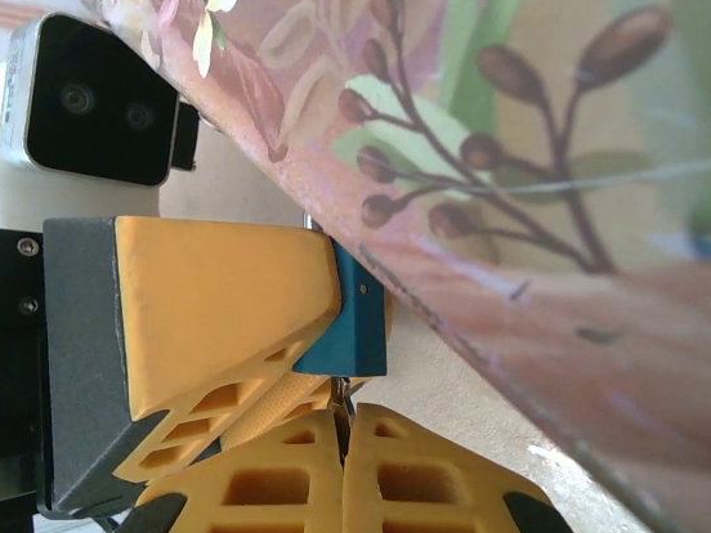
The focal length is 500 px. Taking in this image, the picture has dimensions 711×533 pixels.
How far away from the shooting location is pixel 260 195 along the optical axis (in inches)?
9.43

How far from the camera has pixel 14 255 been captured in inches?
4.54

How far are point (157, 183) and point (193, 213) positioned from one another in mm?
189

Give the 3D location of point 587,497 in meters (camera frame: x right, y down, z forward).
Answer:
(0.053, 0.052, 0.116)

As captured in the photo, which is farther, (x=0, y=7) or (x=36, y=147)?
(x=0, y=7)

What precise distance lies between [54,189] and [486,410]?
0.126 meters

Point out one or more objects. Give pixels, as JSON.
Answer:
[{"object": "thin metal key", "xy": [343, 398]}, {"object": "padlock", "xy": [352, 325]}]

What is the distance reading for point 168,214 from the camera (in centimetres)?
36.9

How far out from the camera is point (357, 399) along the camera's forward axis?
188 mm

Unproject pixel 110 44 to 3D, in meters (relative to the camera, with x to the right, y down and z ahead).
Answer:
(-0.064, -0.058, 0.127)

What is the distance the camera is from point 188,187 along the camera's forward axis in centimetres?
32.7

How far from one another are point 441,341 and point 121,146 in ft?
0.342

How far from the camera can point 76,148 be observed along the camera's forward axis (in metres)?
0.124

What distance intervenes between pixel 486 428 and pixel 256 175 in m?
0.160

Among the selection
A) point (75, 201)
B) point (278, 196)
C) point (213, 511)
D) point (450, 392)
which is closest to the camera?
point (213, 511)

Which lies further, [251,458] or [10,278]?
[10,278]

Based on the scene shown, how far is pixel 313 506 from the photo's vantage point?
62 millimetres

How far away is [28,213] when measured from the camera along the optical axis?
122mm
